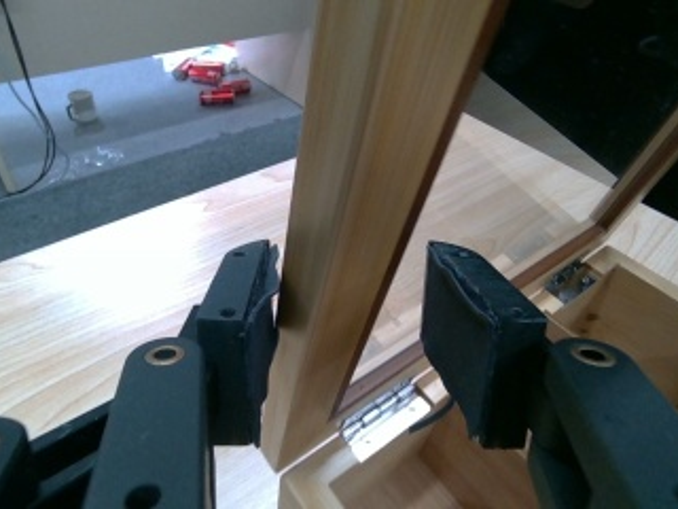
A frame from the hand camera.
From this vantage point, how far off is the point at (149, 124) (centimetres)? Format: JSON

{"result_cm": 176.1}

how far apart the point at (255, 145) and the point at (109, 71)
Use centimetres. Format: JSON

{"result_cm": 93.9}

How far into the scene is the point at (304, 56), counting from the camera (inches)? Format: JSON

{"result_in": 73.1}

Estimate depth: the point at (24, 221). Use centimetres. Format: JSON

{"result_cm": 128.2}

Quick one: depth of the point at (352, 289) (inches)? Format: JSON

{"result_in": 3.5}

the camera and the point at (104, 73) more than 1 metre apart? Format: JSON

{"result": true}

